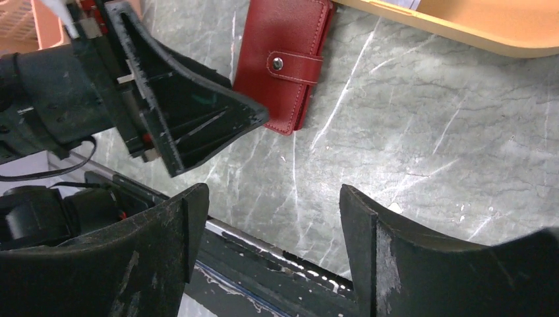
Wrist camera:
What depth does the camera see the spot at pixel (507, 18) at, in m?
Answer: The camera is 0.156 metres from the spot at pixel (507, 18).
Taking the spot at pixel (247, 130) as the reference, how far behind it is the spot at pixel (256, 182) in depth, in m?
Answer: 0.067 metres behind.
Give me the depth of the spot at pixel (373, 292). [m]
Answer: Its depth is about 0.093 metres.
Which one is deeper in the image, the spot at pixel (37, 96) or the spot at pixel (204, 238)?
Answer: Looks like the spot at pixel (204, 238).
